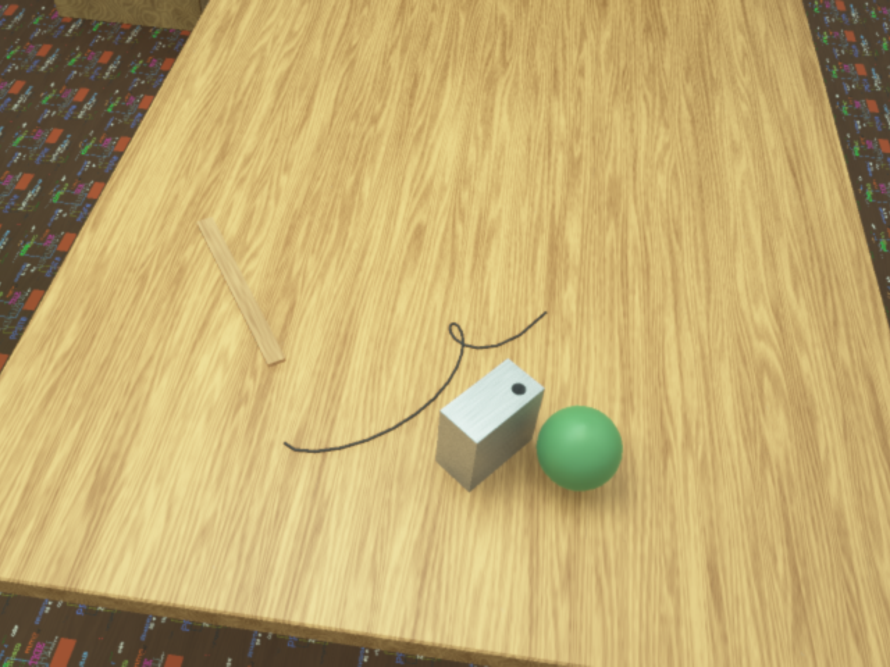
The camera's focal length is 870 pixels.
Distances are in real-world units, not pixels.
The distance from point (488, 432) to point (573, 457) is 7 centimeters.
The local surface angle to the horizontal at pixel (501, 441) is 90 degrees.
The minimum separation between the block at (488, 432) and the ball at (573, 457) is 1 centimeter.
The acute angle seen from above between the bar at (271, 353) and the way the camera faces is 32 degrees.
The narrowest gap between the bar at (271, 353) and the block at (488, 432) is 18 centimeters.
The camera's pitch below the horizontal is 50 degrees.
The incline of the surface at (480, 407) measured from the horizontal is 0 degrees.
